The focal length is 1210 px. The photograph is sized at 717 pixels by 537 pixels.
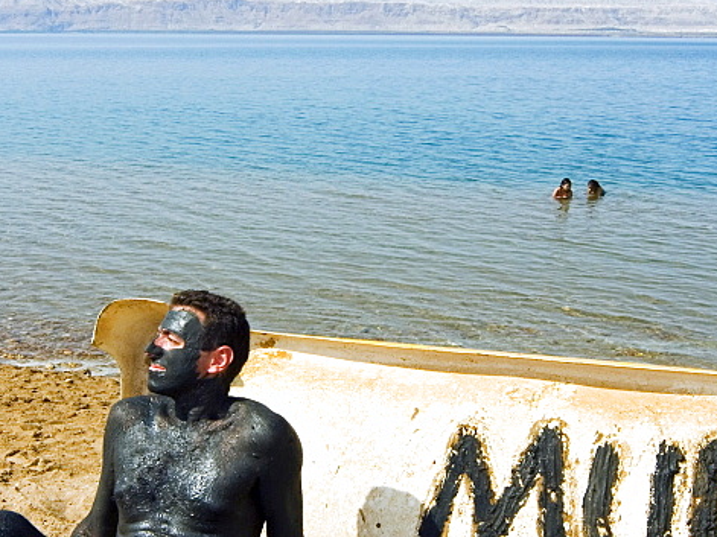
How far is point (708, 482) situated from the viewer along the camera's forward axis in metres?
4.78

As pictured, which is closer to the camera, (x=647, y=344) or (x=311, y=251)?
(x=647, y=344)

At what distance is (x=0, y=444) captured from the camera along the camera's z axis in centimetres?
739

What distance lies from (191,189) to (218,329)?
1908cm

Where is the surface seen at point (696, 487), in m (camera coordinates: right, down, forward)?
(1.34, 0.87, 4.79)

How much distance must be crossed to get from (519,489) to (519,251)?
39.9ft

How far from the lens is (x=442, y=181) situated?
81.1 ft

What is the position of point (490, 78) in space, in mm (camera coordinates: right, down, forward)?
(8161, -11712, 75948)

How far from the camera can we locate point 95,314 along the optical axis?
12982 mm

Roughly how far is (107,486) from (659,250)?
553 inches

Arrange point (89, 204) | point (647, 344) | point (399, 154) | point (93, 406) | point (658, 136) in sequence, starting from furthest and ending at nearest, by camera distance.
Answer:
point (658, 136) > point (399, 154) > point (89, 204) > point (647, 344) > point (93, 406)

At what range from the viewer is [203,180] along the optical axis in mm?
24489

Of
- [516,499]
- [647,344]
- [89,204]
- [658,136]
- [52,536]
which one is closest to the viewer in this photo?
[516,499]

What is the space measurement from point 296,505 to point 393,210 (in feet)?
54.2

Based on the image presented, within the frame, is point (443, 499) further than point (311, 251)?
No

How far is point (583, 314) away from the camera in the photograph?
43.6 feet

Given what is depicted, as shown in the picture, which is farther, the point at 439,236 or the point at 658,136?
the point at 658,136

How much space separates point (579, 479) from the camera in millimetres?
4901

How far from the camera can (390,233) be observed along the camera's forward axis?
18.2 meters

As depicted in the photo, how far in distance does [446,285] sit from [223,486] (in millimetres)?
10550

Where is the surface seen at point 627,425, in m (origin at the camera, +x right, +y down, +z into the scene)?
(1.11, 0.65, 4.96)

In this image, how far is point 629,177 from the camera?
26.4 m

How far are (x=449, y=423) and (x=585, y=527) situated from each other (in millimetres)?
709
